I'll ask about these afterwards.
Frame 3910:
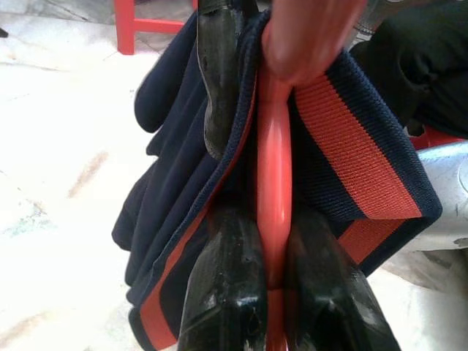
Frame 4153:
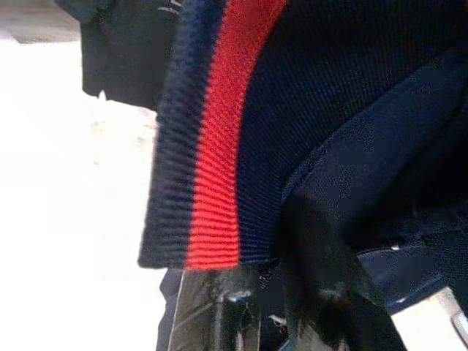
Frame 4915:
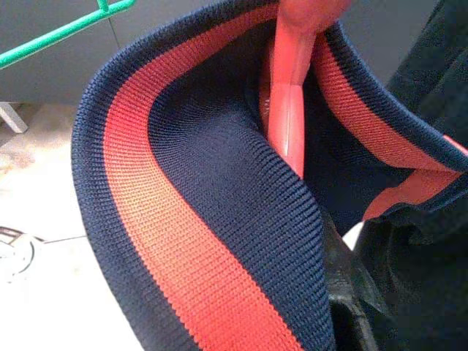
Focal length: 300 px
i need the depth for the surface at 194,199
Roughly 2.8in.

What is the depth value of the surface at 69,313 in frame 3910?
Roughly 26.5in.

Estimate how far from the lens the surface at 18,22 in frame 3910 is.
Roughly 40.2in.

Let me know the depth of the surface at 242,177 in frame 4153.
Roughly 2.6in.

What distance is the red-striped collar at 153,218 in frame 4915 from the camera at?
Roughly 2.6in.

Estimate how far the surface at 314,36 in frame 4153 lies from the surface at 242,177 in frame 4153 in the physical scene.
Roughly 1.5in.

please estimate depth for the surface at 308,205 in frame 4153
Roughly 3.2in.

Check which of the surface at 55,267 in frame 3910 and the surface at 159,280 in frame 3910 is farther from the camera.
The surface at 55,267 in frame 3910.

